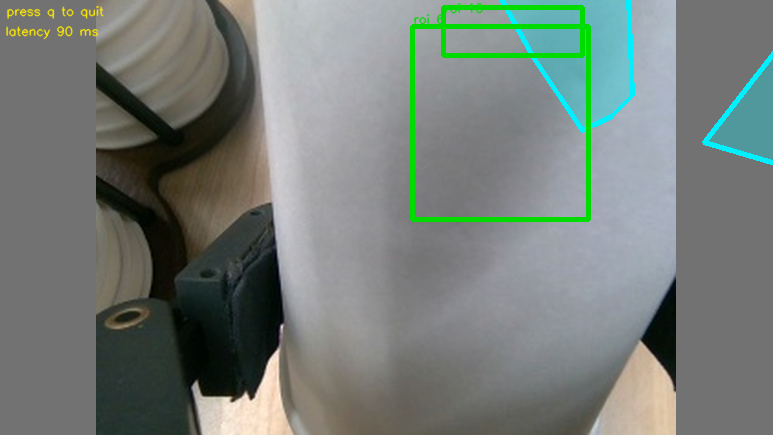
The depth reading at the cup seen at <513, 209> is 46 mm.
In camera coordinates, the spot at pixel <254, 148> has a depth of 196 mm.
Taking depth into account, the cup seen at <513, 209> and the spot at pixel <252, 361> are 58 mm apart.
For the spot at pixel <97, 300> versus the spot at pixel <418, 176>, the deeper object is the spot at pixel <97, 300>.
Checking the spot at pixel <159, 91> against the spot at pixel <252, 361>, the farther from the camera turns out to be the spot at pixel <159, 91>.
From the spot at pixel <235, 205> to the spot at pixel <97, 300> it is 67 mm.
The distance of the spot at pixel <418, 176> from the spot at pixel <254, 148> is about 166 mm.
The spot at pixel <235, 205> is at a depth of 187 mm.
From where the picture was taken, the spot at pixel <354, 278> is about 56 mm away.
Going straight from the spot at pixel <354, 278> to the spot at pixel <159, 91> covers 146 mm.
